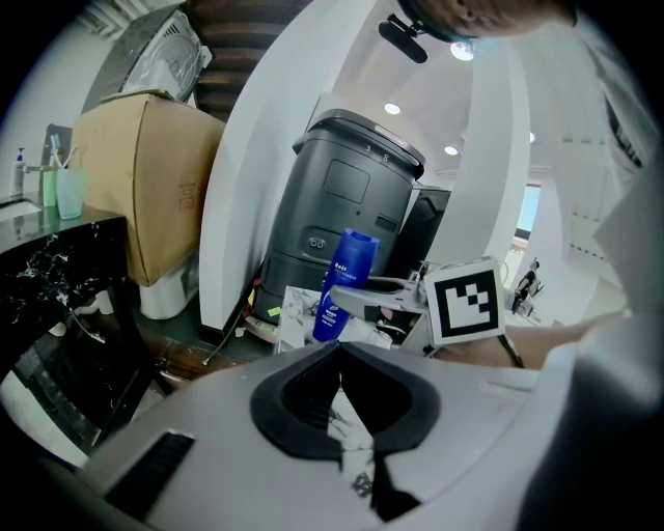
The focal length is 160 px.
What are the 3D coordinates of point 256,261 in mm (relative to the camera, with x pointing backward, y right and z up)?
(-987, -523, 16)

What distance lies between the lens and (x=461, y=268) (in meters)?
0.105

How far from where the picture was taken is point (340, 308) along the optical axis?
218 mm

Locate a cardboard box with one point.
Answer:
(144, 187)

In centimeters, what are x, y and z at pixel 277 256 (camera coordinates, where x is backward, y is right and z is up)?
(-59.4, -22.5, 3.0)

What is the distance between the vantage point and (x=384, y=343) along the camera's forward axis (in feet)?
0.957

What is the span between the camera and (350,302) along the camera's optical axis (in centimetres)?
18.7

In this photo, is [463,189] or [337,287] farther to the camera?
[463,189]

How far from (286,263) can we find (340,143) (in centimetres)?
49.1

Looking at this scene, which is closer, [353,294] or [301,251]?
[353,294]

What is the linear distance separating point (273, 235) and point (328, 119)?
0.480 meters

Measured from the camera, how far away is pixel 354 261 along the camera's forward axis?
0.201 metres

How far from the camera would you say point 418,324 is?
12.9 cm

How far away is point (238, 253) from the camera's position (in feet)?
1.955

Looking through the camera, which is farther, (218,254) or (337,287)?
(218,254)

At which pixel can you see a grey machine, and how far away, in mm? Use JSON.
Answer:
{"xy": [353, 197], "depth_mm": 553}

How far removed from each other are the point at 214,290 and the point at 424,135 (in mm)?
7127

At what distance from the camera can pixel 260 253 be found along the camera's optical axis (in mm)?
1046

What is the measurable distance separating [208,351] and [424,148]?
23.671ft
